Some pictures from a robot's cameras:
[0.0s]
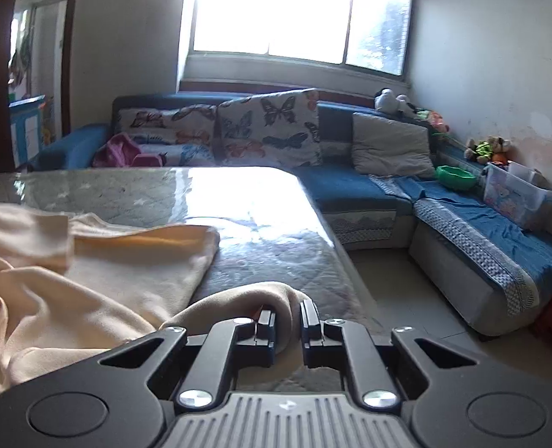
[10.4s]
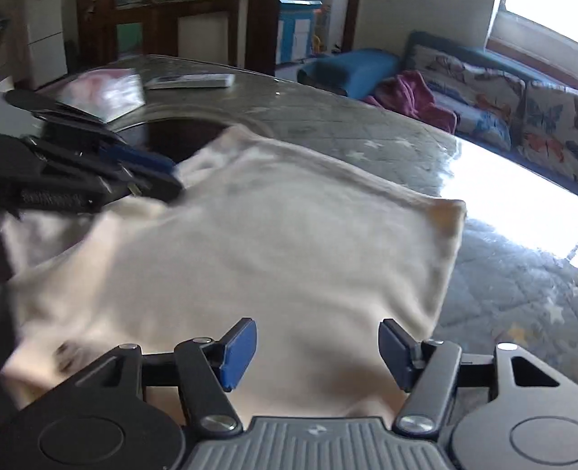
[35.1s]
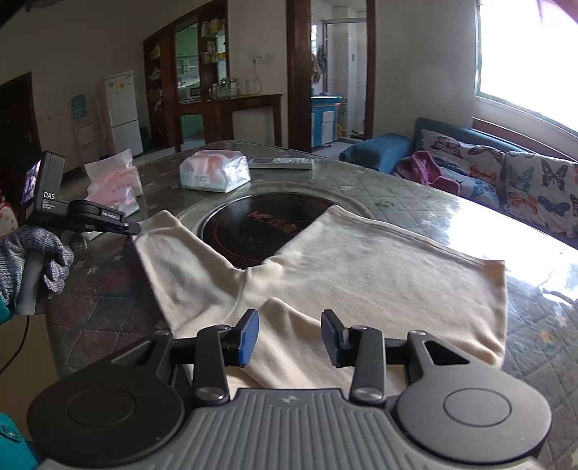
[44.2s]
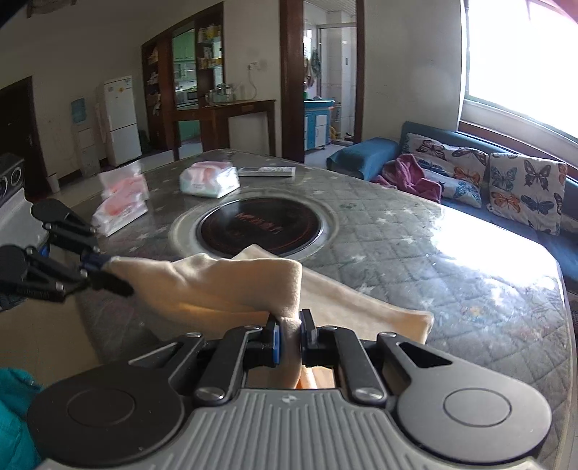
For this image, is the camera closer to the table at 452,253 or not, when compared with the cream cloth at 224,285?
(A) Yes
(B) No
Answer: (B)
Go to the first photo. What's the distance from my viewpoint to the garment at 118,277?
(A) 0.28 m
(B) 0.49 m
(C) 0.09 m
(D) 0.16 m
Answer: (A)
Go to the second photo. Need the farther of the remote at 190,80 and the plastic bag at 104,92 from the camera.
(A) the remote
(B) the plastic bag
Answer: (A)
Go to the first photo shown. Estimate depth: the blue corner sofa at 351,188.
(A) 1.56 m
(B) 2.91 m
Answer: (A)
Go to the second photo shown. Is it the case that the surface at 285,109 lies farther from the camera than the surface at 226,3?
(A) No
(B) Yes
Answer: (A)
